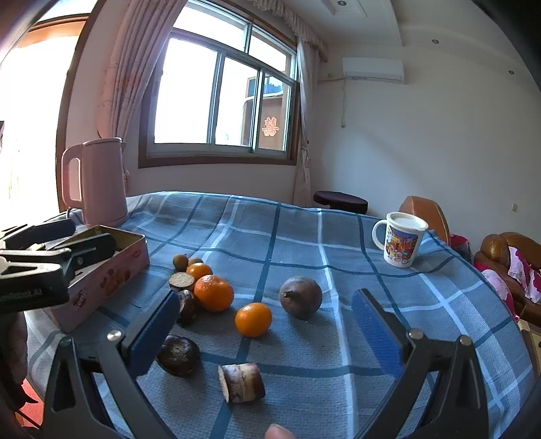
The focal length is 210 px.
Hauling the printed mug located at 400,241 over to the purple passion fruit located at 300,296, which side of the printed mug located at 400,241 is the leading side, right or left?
Left.
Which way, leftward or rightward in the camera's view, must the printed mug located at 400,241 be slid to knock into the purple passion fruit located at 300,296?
Leftward.
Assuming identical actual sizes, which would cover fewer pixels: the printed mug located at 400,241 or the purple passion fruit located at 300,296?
The printed mug.
